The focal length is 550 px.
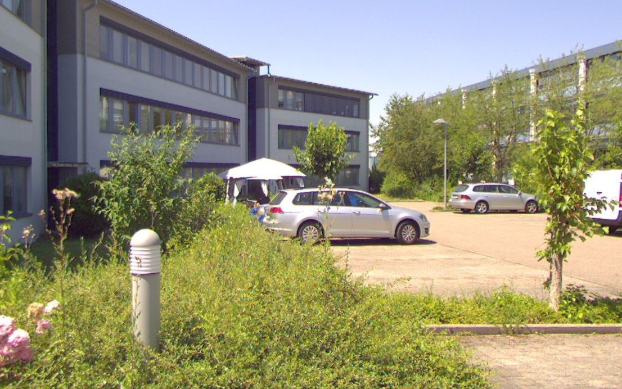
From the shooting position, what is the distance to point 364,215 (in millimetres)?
14617

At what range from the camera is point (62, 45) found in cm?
2294

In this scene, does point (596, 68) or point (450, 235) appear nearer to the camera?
point (450, 235)

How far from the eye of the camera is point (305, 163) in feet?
56.2

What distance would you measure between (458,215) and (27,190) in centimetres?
1690

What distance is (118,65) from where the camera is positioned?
26125mm

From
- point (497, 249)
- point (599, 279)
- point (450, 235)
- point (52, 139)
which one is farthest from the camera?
point (52, 139)

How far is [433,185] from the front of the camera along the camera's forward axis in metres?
43.7

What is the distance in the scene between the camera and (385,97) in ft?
151

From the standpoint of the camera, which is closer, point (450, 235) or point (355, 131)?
point (450, 235)

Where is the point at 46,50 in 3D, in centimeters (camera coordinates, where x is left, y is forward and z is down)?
(1150, 2305, -600)

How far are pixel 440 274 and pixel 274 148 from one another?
123 feet

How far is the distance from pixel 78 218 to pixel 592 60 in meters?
32.4

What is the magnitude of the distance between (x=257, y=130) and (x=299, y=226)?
32.2m

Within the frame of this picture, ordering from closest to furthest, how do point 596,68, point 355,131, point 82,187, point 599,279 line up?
point 599,279, point 82,187, point 596,68, point 355,131

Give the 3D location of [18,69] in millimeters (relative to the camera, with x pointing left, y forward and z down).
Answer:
(10361, 18721, -4241)

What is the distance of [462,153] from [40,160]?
66.8 ft

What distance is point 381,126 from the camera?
1850 inches

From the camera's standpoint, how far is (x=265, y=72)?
44442 millimetres

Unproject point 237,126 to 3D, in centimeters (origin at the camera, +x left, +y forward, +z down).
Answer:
(555, 4123, -497)

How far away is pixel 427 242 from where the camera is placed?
1461cm

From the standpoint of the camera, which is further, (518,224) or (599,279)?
(518,224)

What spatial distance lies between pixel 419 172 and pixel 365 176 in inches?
413
